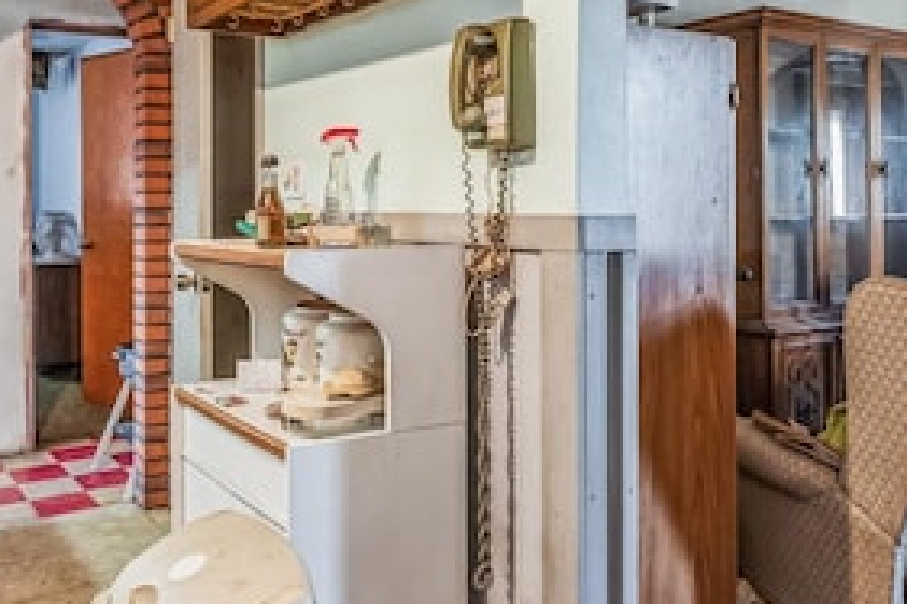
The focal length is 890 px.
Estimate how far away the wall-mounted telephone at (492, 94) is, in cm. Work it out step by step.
Edges: (498, 19), (497, 154)
Real size across the line of sight ≈ 27.4 cm
Size in the image = sqrt((498 - 497)^2 + (154 - 19)^2) = 135 px
Distance = focal length * real size / size in the image = 890 * 27.4 / 135 = 180.6 cm
